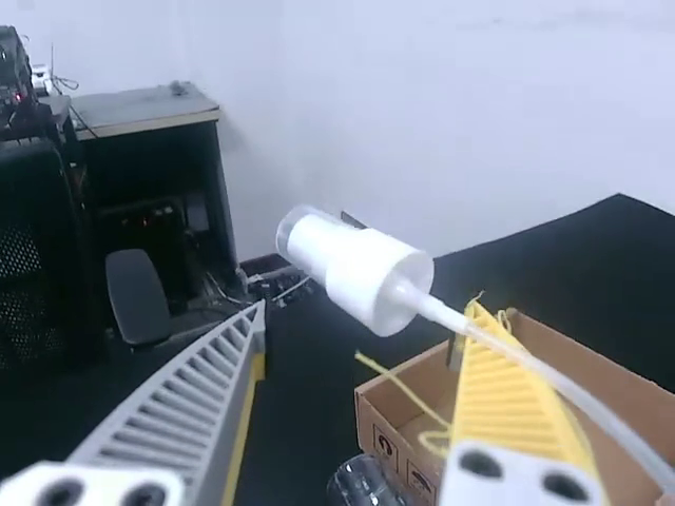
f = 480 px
What's the depth to pixel (x=206, y=395)?
~3.8 in
How far away does pixel (x=545, y=427) sit from the point where this was shot?
~3.4 in
How much distance separates the camera from pixel (x=668, y=371)?
~17.0 in
Which is farther from the spot the photo was taken from, pixel (x=107, y=488) or pixel (x=227, y=390)?
pixel (x=227, y=390)
How far off is pixel (x=256, y=463) from pixel (x=107, y=488)?
~12.9 in
Which one is farther, camera-wise: pixel (x=256, y=463) or pixel (x=239, y=228)?
pixel (x=239, y=228)
If you measured straight from pixel (x=206, y=395) to pixel (x=227, y=390) with a ruler, what would you get?
~0.2 in
